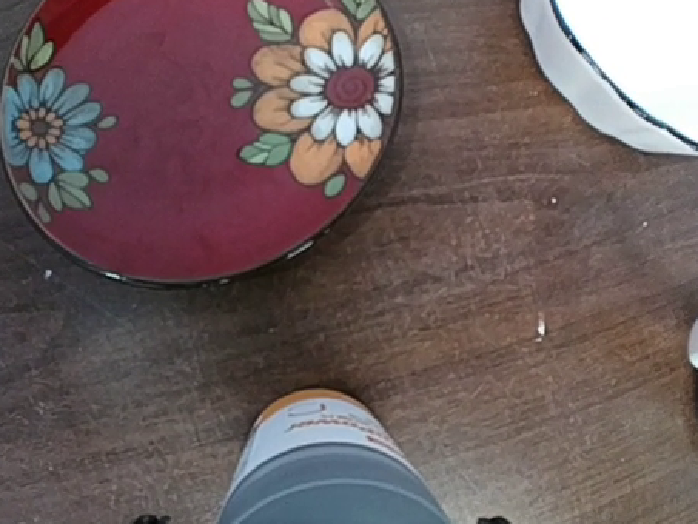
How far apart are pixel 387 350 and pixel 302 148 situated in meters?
0.082

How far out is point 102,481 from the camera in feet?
0.582

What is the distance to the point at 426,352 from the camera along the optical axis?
0.642 feet

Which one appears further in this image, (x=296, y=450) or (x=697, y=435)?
(x=697, y=435)

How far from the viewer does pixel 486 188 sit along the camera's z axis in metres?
0.205

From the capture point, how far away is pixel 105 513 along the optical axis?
176 mm

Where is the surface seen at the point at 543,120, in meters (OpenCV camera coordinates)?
(0.085, -0.061, 0.211)

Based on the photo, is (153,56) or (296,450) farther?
(153,56)

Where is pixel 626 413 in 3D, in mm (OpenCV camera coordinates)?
(124, 66, 203)

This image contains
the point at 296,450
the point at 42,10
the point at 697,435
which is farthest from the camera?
the point at 697,435

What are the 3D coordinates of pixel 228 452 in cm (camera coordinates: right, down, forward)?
(-4.5, 7.2, 18.4)

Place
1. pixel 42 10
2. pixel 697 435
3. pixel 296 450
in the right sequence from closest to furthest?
pixel 296 450, pixel 42 10, pixel 697 435

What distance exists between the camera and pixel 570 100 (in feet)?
0.676

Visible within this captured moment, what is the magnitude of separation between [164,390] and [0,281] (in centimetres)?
8.4

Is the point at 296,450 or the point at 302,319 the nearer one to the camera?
the point at 296,450

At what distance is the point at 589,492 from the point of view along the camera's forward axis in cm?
19.7

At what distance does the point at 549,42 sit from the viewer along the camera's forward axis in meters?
0.186

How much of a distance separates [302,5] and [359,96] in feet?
0.159

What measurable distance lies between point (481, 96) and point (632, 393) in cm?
14.6

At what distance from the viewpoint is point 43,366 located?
0.179 metres

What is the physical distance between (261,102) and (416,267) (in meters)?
0.087

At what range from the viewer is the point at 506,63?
21.2cm

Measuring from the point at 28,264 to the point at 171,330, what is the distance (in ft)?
0.223
